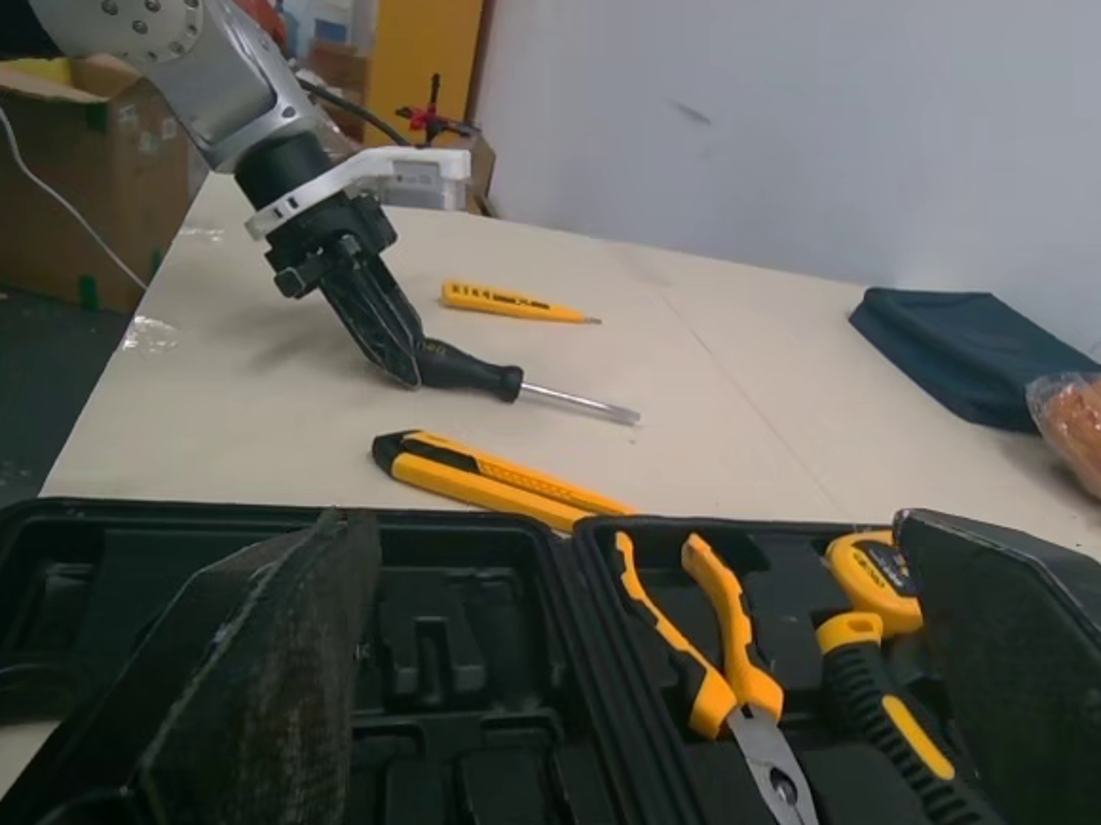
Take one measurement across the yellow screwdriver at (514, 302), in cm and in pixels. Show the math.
Real size ≈ 10.6 cm
Endpoints: (442, 292), (581, 313)
Apparent size = √((581 - 442)² + (313 - 292)²) = 141 px
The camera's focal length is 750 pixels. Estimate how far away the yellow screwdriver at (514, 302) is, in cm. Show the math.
Distance = focal length × real size / apparent size = 750 × 10.6 / 141 = 56.4 cm
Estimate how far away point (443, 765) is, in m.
0.214
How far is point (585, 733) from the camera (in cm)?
22.9
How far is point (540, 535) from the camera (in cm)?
29.5
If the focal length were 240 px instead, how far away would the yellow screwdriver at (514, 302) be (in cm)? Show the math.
Distance = focal length × real size / apparent size = 240 × 10.6 / 141 = 18.0 cm
